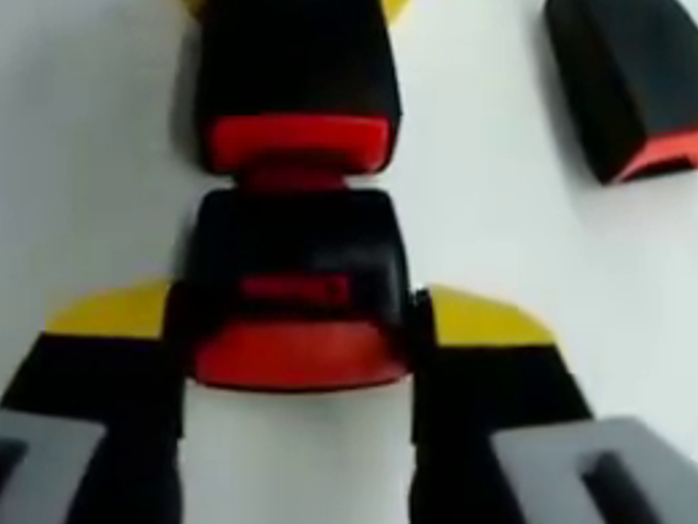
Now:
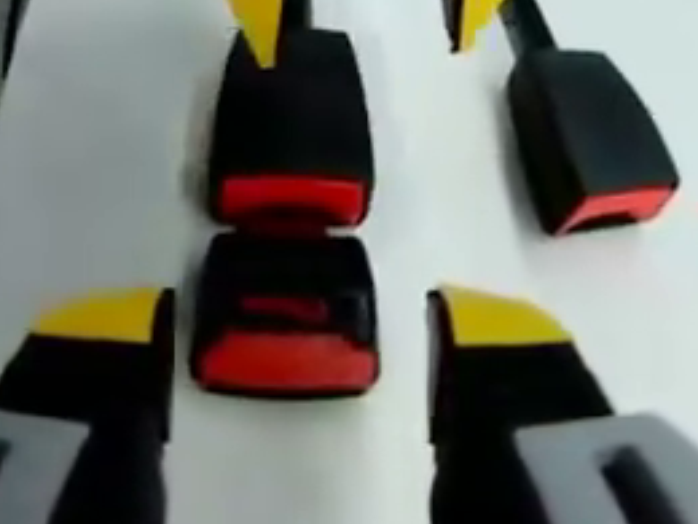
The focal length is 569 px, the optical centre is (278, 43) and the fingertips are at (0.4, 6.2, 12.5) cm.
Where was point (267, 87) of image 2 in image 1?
[264, 8]
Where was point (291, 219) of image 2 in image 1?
[301, 166]
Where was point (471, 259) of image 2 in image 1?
[514, 211]
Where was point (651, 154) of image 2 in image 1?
out of view
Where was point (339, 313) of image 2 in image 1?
[363, 293]
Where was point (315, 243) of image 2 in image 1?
[331, 198]
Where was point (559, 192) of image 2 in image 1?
[615, 133]
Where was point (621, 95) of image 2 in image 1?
[674, 20]
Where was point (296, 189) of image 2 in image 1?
[305, 130]
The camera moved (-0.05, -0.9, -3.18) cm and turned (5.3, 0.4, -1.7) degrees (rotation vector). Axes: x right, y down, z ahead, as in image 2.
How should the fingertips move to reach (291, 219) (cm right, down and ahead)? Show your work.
Match in image 1: (301, 166)
Lens distortion: small
With the camera's turn undone = (301, 166) rotated by (-5.3, -0.4, 1.7) degrees = (293, 223)
Disparity in y = 223 − 219 = 4 px, too small to triangulate
Depth ≈ 16.8 cm
Right of the camera = (x − centre x) × depth / focal length = (291 − 278) × 16.8 / 569 = 0.4 cm
Down from the camera = (y − centre y) × depth / focal length = (219 − 43) × 16.8 / 569 = 5.2 cm
Offset = (right, down, depth) − fingertips = (0.4, 5.2, 16.8) − (0.4, 6.2, 12.5) = (0.0, -1.0, 4.3) cm
Between the fingers? no
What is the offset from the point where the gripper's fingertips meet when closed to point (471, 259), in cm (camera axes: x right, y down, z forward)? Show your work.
Match in image 1: (514, 211)
Lens distortion: significant, but it mostly cancels in the depth
With the camera's turn undone = (514, 211) rotated by (-5.3, -0.4, 1.7) degrees = (511, 277)
Disparity in x = 511 − 471 = 40 px
Pixels from centre = 511 − 278 = 233 px
Depth = (focal length × move right − pixels from centre × move ahead) / disparity = (569 × (-0.05) − 233 × (-3.18)) / 40 = (-28.45 − (-740.94)) / 40 = 712.49 / 40 = 17.8 cm
Right of the camera ≈ 6.6 cm
Down from the camera ≈ 7.4 cm
Offset = (right, down, depth) − fingertips = (6.6, 7.4, 17.8) − (0.4, 6.2, 12.5) = (6.2, 1.2, 5.3) cm
Between the fingers? no
